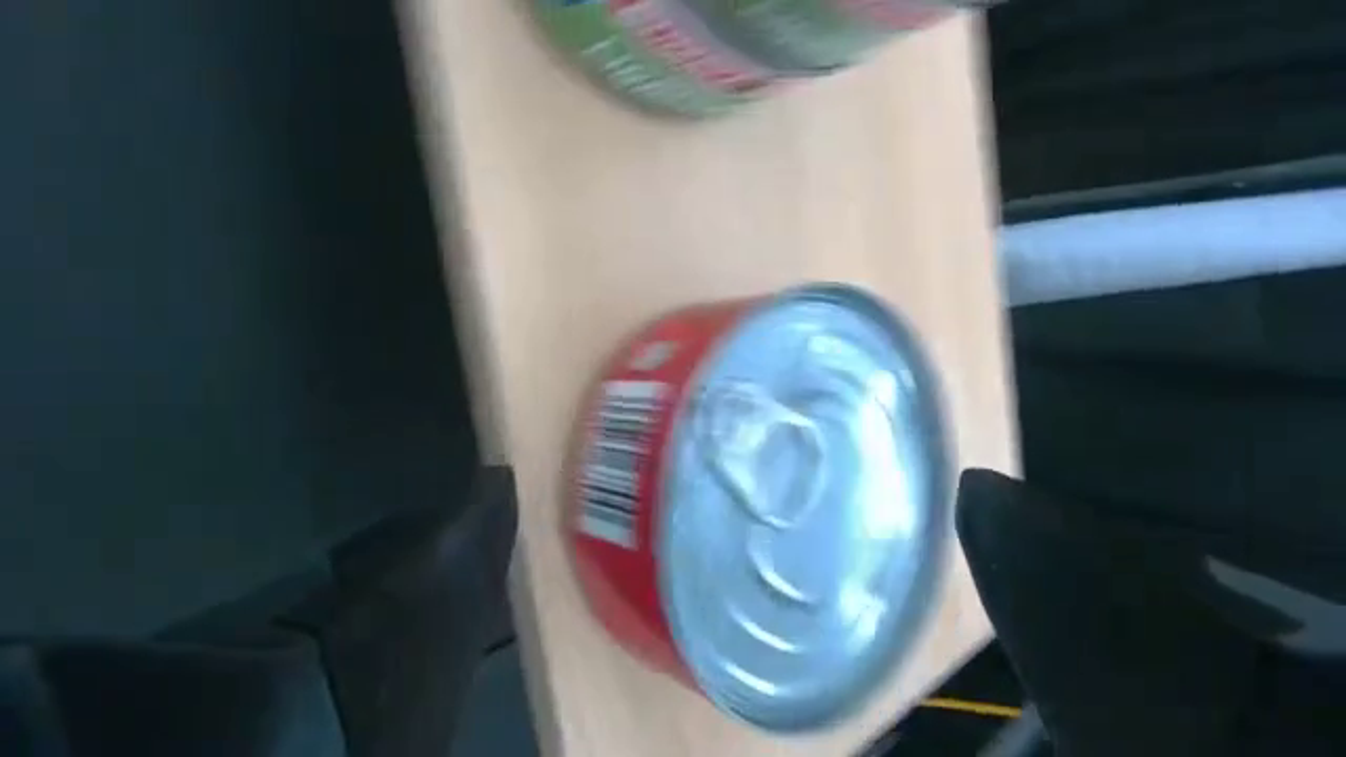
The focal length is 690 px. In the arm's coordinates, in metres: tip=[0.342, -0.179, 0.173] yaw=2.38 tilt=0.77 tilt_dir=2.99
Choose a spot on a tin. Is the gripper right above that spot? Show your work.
Tin: at (760, 533)
Where the gripper would land: (743, 500)
Offset right in the picture ≈ 0.002 m
Offset up in the picture ≈ -0.005 m
Picture right, in the arm's axes = (cos(yaw), sin(yaw)) = (cos(2.38), sin(2.38)) = (-0.724, 0.690)
Picture up, in the arm's axes = (-sin(yaw), cos(yaw)) = (-0.690, -0.724)
Move = offset right × picture right + offset up × picture up = 0.002 × (-0.724, 0.690) + (-0.005) × (-0.690, -0.724) = (0.002, 0.005) m
Target = tip + move = (0.342, -0.179) + (0.002, 0.005) = (0.344, -0.174) m
Length of the move = √(0.002² + 0.005²) = 0.005 m
Lined up (within 0.02 m)? 0.005 < 0.02, so yes
